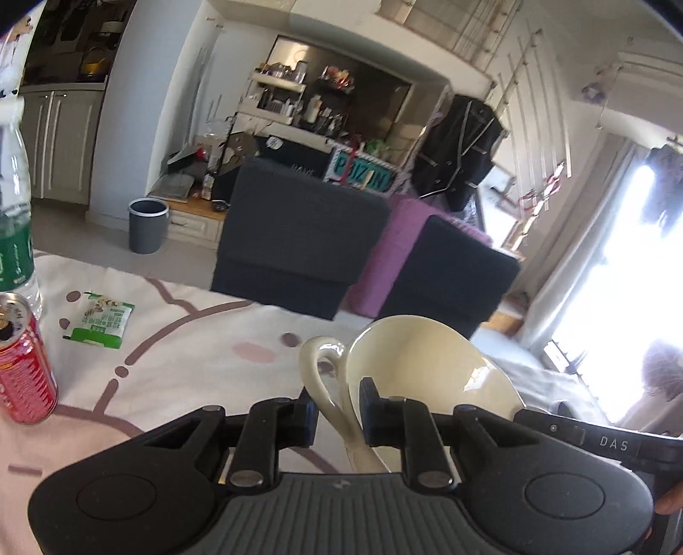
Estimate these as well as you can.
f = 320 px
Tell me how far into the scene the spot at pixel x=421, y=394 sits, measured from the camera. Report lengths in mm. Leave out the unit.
198
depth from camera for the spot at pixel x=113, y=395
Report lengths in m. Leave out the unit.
0.228
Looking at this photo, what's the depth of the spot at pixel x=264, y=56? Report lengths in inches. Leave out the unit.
62.0
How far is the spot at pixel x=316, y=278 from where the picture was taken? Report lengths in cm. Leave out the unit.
85.3
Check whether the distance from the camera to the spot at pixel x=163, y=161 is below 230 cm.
Yes.
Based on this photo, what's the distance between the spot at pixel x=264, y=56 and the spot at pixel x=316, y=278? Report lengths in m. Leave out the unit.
1.831
